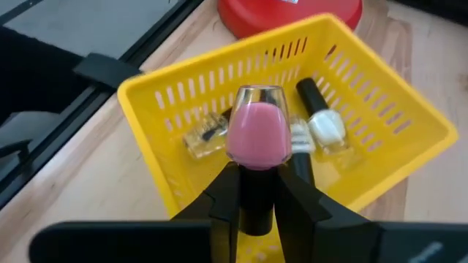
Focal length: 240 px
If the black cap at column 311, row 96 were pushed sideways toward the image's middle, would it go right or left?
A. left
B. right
A. left

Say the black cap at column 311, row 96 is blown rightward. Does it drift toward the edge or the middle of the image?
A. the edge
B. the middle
A. the edge

